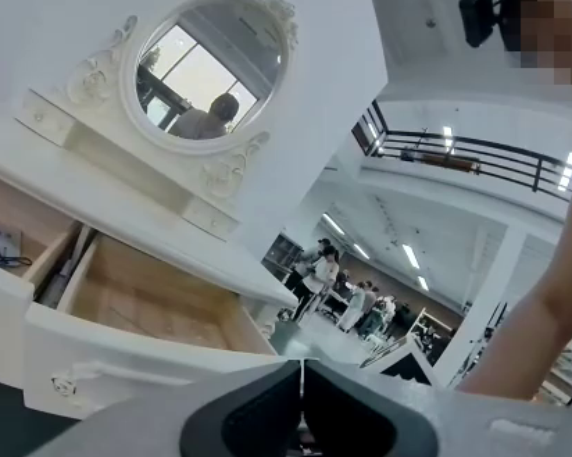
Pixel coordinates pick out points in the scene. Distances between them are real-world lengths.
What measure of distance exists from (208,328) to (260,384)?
404 millimetres

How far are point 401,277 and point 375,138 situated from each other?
315.7 centimetres

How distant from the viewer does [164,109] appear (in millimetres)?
617

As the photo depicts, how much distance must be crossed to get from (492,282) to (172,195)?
243.2cm

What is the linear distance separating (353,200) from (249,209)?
3562mm

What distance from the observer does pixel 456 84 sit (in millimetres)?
2834

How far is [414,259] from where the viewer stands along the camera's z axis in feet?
12.976

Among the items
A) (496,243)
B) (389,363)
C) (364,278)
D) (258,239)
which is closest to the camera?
(389,363)

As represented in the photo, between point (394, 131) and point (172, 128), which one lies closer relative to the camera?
point (172, 128)

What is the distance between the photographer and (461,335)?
134.0 centimetres

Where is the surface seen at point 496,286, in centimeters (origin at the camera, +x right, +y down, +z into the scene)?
(192.3, 47.7, 133.3)

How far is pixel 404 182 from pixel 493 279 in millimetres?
1699

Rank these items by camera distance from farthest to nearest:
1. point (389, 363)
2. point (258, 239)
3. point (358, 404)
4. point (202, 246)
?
point (258, 239) → point (202, 246) → point (389, 363) → point (358, 404)

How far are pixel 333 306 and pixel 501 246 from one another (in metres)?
3.946

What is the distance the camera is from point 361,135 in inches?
123.17

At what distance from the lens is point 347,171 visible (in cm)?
308.3

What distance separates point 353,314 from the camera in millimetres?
4259

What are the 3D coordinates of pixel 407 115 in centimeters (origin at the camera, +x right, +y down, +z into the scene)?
(266.3, -263.5, 409.0)

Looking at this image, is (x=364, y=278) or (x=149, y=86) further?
(x=364, y=278)

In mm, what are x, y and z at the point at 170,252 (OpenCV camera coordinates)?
(-195, 36, 332)

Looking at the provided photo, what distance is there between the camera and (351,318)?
4.237 meters

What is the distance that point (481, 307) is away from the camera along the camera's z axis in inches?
52.92

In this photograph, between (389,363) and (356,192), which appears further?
(356,192)
